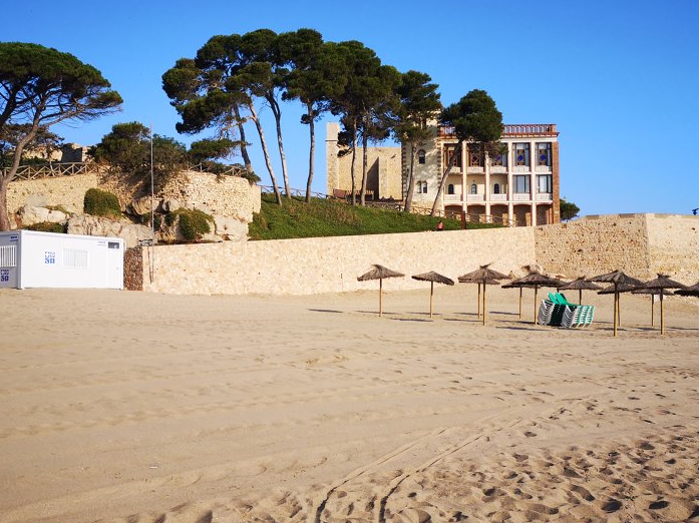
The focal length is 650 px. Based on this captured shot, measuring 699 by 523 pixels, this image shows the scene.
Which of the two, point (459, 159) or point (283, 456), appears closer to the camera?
point (283, 456)

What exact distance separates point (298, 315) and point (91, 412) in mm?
10759

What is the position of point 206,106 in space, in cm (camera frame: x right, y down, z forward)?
(-731, -792, 3313)

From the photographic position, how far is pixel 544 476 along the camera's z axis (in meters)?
5.31

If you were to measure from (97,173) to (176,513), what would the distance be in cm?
2652

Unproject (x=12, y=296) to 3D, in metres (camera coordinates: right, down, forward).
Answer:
(-8.74, 0.90, 16.97)

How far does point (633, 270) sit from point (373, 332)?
26.8m

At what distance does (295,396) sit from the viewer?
24.7ft

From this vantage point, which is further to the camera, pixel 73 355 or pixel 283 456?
pixel 73 355

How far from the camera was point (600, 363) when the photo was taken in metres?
11.4

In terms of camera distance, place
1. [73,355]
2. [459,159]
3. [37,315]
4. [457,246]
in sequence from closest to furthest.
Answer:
[73,355]
[37,315]
[457,246]
[459,159]

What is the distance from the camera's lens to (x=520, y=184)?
5012cm

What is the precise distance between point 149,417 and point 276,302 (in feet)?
52.4

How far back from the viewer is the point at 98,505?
4.51 metres

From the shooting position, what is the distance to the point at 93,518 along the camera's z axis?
4308mm

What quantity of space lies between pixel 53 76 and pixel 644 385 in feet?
85.8

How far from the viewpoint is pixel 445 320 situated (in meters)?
20.6

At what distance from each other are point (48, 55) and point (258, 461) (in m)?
26.5

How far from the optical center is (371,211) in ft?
126

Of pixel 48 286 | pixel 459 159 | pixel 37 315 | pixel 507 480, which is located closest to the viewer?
pixel 507 480

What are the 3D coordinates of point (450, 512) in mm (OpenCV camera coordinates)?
(720, 1781, 4575)

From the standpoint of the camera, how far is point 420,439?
6279mm

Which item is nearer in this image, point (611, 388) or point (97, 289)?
point (611, 388)
